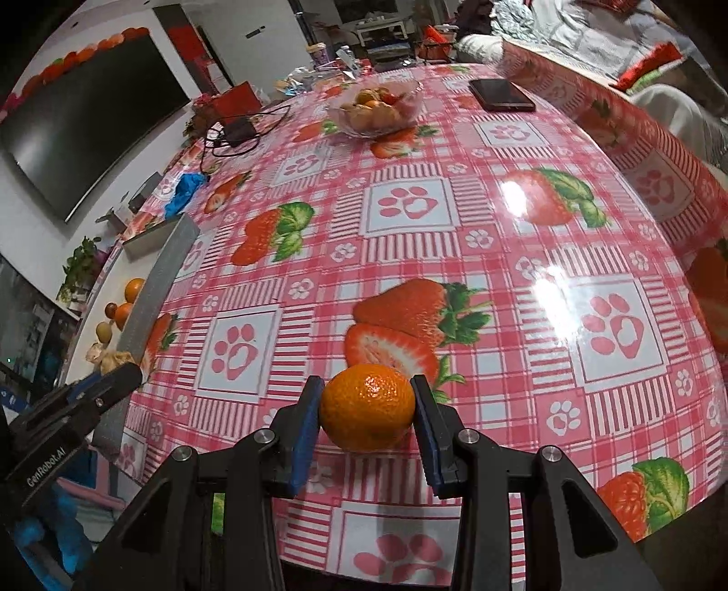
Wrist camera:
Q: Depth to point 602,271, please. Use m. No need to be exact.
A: Roughly 0.14 metres from the viewpoint.
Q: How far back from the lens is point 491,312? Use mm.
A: Approximately 149 millimetres.
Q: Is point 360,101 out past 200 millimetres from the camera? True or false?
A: True.
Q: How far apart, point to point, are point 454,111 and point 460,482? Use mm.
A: Around 402 millimetres.
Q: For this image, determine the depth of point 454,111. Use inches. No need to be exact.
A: 12 inches.
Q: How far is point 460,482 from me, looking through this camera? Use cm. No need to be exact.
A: 6 centimetres.
